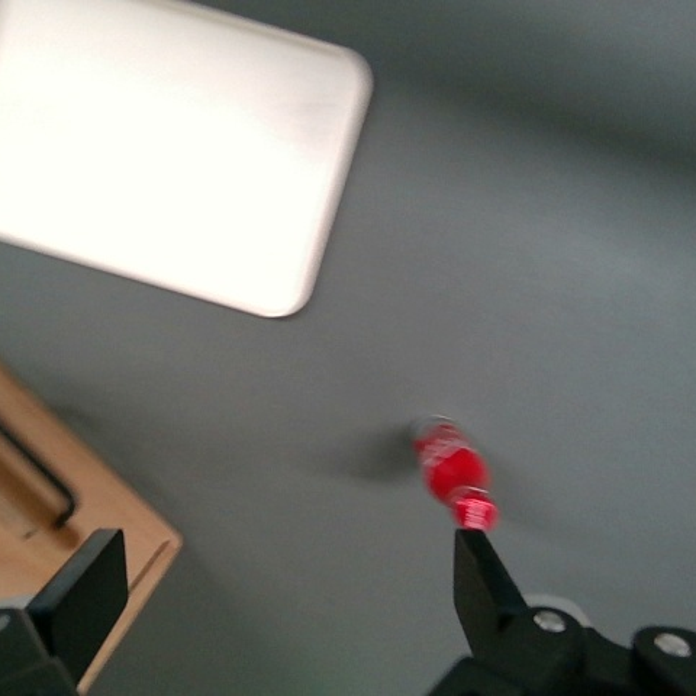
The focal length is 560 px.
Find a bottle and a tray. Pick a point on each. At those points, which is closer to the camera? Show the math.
Bottle: pixel (454, 473), depth ≈ 45.4 cm
Tray: pixel (160, 160), depth ≈ 56.6 cm
Depths: 45.4 < 56.6
Closer: bottle
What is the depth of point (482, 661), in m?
0.080
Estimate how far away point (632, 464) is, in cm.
58.2
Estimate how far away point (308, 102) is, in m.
0.551
